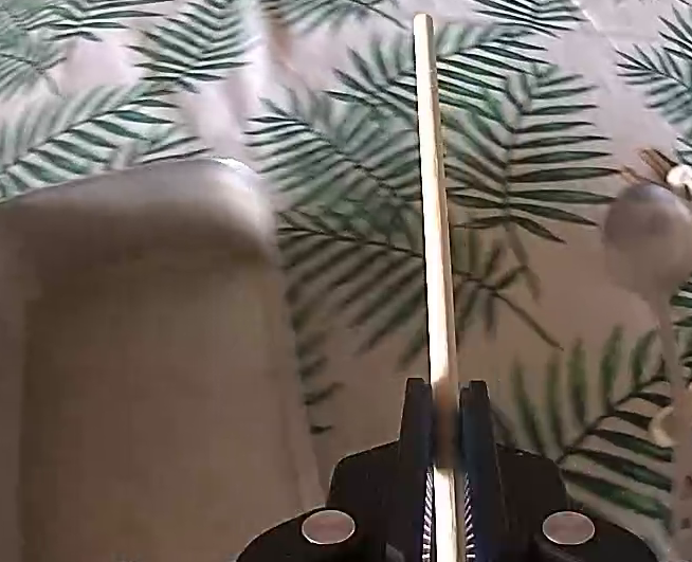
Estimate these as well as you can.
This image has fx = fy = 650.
Depth estimate for point (608, 330), please.
0.242 m
Depth estimate for point (42, 404), please.
0.235 m
Depth estimate for point (273, 454), please.
0.223 m
Depth estimate for point (582, 457), please.
0.215 m
